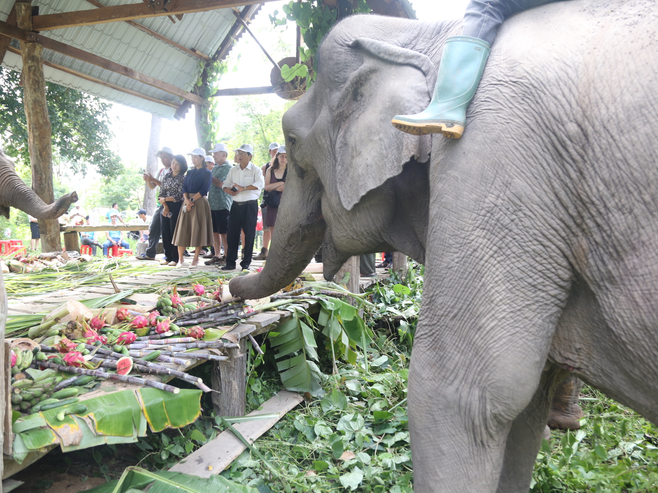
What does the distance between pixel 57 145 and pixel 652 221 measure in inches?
586

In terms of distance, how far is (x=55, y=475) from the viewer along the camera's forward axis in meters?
2.75

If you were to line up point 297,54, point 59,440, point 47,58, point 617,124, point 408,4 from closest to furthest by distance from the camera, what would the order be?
point 617,124
point 59,440
point 408,4
point 297,54
point 47,58

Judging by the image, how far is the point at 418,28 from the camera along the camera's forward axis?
2.03 m

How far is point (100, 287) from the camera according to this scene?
5.00 m

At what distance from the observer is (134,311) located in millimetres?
3527

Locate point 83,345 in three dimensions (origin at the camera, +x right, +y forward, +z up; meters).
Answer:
(-1.37, 2.68, -0.55)

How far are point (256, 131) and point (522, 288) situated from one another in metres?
28.9

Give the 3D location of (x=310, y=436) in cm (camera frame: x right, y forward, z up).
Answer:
(-13, 338, -133)

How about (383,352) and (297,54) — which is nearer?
(383,352)

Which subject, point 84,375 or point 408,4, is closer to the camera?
point 84,375

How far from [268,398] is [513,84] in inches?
128

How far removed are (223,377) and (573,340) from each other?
244 centimetres

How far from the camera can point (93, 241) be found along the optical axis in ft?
40.2

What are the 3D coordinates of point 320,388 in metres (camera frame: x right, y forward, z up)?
(-0.07, 4.11, -1.21)

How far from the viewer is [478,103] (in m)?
1.55

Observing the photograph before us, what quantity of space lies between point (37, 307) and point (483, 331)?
3.75 m

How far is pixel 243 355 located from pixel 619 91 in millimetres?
2836

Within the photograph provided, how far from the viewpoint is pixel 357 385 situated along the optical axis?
4.18 m

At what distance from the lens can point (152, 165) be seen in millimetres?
22296

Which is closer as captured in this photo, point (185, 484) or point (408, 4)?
point (185, 484)

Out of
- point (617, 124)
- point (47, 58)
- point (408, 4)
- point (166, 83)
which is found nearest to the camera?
point (617, 124)

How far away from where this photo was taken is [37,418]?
1971 millimetres
